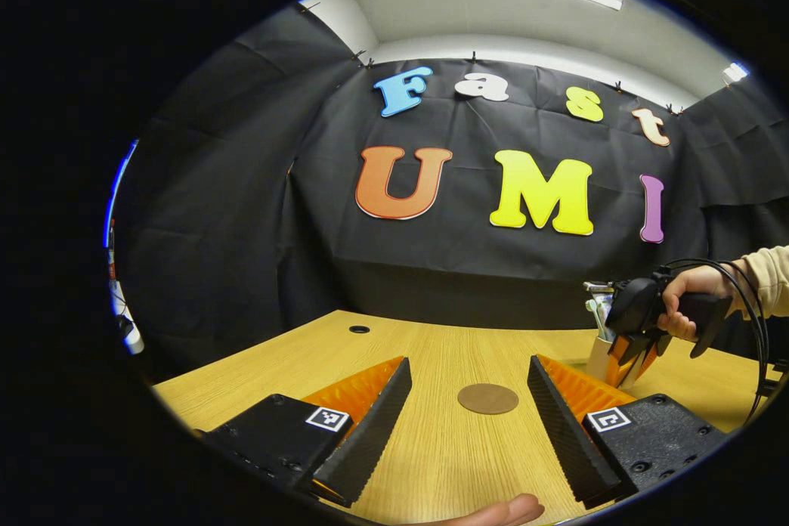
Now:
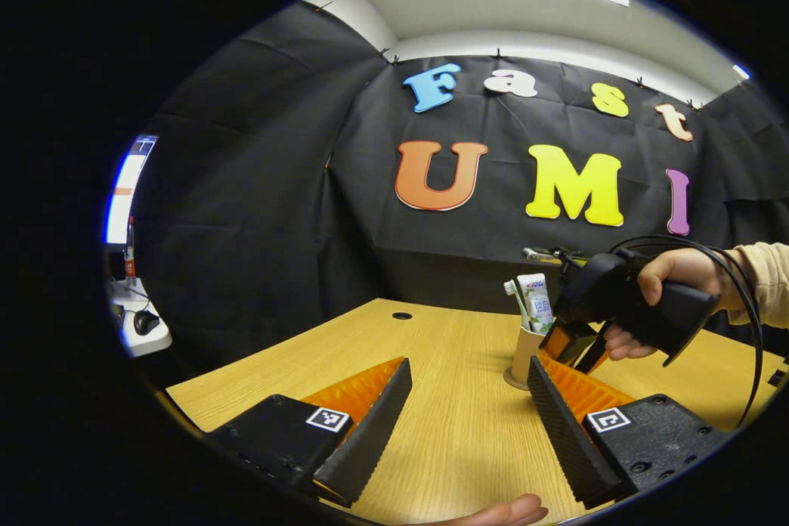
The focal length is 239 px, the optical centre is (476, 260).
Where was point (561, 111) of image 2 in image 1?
[533, 116]
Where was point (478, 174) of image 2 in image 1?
[441, 181]
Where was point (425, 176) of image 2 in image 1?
[387, 183]
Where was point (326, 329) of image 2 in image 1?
[280, 342]
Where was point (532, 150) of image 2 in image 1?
[499, 155]
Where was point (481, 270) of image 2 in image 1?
[440, 282]
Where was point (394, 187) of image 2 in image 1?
[354, 194]
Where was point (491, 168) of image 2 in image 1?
[455, 174]
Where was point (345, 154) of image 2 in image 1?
[309, 160]
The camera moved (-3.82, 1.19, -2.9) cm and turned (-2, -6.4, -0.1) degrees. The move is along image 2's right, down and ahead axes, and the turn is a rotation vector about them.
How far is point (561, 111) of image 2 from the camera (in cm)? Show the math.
Same point in image 1: (533, 116)
Lens distortion: too large to triangulate
Estimated depth: about 74.7 cm
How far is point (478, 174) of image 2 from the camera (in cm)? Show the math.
Same point in image 1: (441, 181)
Lens distortion: too large to triangulate
Estimated depth: about 73.0 cm
